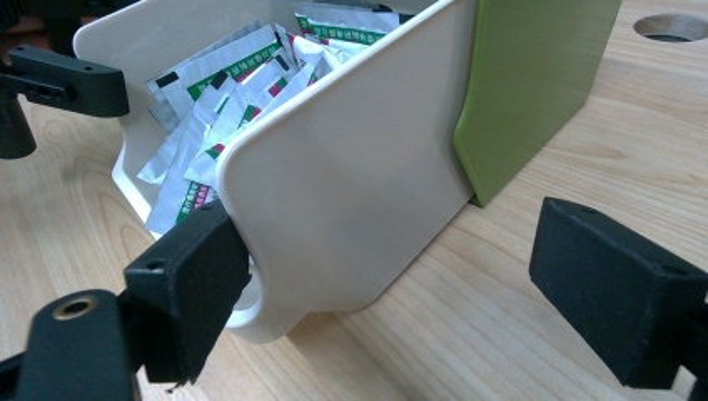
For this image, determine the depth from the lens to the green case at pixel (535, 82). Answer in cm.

I'd say 16.1 cm.

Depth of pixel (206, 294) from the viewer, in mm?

70 mm or so.

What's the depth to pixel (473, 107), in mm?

Its depth is about 131 mm.

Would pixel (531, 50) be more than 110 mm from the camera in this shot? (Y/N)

Y

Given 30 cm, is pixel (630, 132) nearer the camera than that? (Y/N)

Y

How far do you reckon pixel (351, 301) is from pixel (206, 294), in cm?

Close to 8.8 cm.

